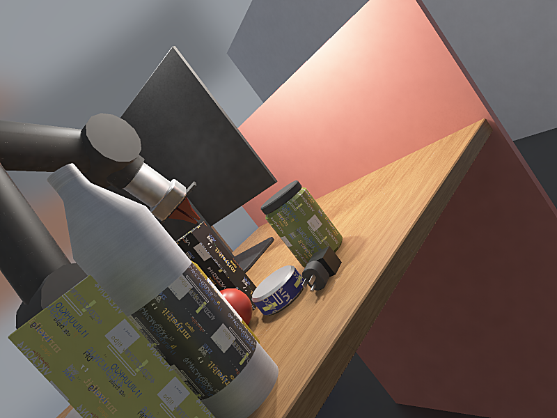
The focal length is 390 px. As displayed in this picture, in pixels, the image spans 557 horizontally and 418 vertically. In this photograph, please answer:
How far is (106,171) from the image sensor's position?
753 millimetres

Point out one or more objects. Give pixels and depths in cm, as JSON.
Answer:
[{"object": "can", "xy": [278, 290], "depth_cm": 57.8}, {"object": "charger", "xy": [315, 276], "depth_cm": 54.9}, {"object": "block", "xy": [327, 260], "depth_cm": 57.1}, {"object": "jar", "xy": [301, 222], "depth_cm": 63.3}]

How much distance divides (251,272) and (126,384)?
61.0 cm

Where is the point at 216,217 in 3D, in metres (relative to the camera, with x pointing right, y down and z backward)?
(-0.158, 0.022, -1.008)

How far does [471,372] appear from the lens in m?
1.184

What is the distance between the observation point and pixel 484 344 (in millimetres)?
1085

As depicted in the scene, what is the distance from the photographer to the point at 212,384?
0.393m

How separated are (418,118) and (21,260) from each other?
30.14 inches

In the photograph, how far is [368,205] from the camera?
759 millimetres

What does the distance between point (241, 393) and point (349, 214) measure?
0.467 m

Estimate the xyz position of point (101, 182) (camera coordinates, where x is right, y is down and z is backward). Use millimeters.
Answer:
(-353, -53, -783)

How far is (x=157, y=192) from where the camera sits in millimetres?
809

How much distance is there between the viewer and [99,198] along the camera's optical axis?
38.9 centimetres

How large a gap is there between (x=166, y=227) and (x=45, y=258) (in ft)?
1.754

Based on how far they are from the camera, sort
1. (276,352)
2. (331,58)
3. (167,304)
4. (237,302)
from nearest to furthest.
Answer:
(167,304)
(276,352)
(237,302)
(331,58)

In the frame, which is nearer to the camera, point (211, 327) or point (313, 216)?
point (211, 327)

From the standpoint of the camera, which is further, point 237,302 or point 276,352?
point 237,302

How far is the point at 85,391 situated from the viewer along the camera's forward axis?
29.4cm
